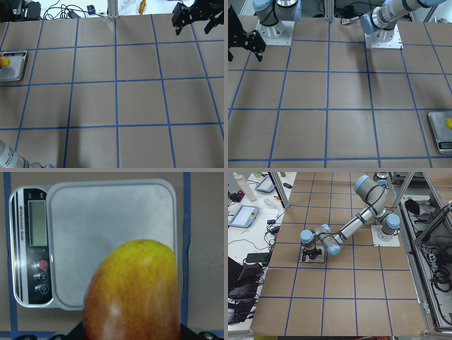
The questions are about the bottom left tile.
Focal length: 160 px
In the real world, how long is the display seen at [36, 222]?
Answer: 5.5 cm or so.
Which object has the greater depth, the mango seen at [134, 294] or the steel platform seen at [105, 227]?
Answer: The steel platform is farther.
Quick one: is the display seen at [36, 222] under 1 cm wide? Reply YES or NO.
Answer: NO.
